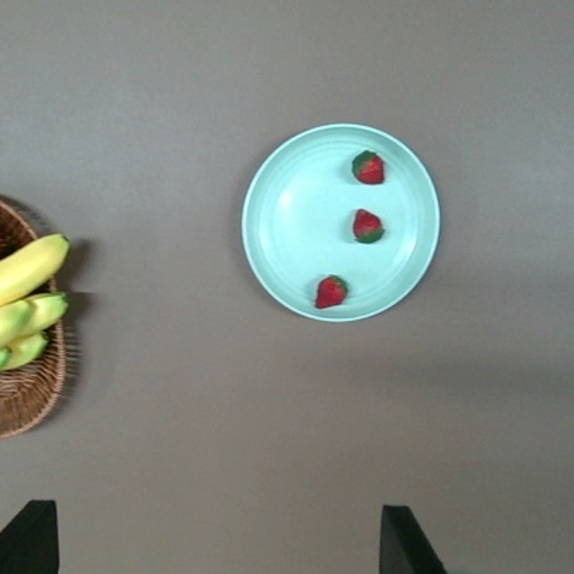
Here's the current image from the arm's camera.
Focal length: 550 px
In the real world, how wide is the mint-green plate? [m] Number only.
0.198
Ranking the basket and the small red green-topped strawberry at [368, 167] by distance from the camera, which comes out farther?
basket
